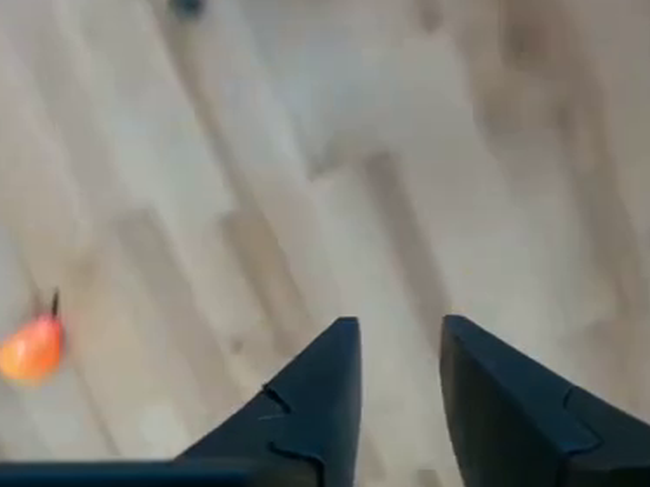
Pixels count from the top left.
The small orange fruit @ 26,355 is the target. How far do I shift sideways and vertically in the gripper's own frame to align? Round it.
Left: 19 centimetres and down: 10 centimetres.
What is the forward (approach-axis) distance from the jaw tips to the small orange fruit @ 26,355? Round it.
17 centimetres.
